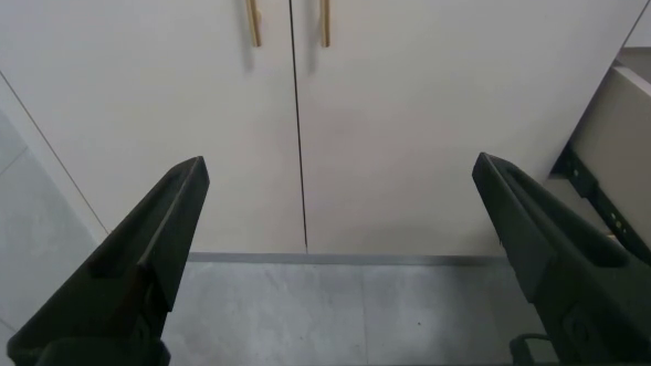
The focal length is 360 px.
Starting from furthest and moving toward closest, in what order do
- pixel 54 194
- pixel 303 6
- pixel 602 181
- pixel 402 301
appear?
1. pixel 402 301
2. pixel 54 194
3. pixel 602 181
4. pixel 303 6

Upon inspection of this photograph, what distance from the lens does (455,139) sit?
0.564 meters

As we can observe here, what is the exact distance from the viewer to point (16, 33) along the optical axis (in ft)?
1.452

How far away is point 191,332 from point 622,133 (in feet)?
2.775

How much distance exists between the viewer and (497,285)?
85.1cm

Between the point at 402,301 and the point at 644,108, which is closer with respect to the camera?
the point at 644,108

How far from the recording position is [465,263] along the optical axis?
88.6 centimetres

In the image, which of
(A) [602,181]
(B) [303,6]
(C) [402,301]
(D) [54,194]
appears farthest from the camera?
(C) [402,301]

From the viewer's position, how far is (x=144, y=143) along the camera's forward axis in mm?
564

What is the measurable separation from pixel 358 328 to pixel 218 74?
0.597 metres

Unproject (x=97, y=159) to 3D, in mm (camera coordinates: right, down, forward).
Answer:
(-380, -39, 587)

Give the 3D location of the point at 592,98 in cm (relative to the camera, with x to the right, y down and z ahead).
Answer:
(39.6, -12.4, 53.7)

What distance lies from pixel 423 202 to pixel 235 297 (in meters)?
0.486

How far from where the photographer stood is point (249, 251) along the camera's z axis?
2.527 feet

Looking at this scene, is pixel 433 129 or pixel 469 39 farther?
pixel 433 129

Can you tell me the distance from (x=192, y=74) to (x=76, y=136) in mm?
236

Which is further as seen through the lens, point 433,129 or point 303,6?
point 433,129

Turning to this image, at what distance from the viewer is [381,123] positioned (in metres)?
0.542

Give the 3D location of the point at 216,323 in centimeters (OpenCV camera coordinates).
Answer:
(-24.4, 31.2, 79.3)

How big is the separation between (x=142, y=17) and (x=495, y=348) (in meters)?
0.857

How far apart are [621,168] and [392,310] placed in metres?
0.511

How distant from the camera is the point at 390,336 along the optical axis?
2.535 ft

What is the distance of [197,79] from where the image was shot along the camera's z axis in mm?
489
